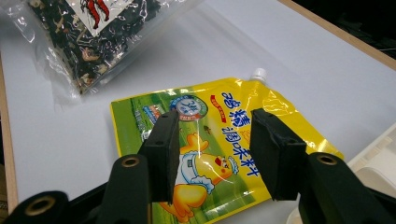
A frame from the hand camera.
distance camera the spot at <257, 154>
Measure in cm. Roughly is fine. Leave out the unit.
9
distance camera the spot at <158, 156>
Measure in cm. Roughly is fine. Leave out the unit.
7
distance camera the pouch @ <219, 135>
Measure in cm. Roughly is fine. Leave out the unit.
21
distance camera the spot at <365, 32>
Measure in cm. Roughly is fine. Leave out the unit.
171
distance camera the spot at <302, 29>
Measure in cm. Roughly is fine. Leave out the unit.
38
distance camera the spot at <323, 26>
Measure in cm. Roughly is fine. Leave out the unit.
41
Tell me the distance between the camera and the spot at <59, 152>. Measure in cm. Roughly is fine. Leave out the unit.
20
